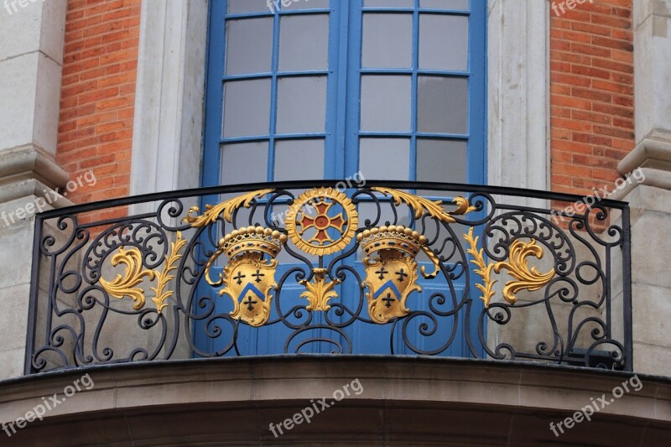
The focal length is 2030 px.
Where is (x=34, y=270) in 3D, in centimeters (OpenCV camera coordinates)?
(-180, 28, 1219)

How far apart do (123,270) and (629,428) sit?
3.36m

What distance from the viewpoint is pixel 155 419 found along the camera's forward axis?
1130cm

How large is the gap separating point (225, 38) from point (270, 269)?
8.46ft

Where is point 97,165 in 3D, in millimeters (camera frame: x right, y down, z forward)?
(-1537, -374, 13148)

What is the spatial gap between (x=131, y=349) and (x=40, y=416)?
116cm

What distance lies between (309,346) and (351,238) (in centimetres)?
128

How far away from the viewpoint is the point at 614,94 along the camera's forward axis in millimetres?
13086

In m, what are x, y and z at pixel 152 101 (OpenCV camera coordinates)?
(-1.19, -0.79, 13.20)

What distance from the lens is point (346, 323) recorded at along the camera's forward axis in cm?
1127

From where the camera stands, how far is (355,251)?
11484mm

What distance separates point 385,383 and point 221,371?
2.95 ft

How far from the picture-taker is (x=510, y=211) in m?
12.4

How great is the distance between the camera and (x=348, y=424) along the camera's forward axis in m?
11.2

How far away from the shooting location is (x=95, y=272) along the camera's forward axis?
1190cm

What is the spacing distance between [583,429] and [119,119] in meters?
3.89

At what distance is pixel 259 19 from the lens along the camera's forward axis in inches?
536

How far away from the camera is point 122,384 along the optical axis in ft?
36.9

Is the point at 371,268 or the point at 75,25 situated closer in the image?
the point at 371,268
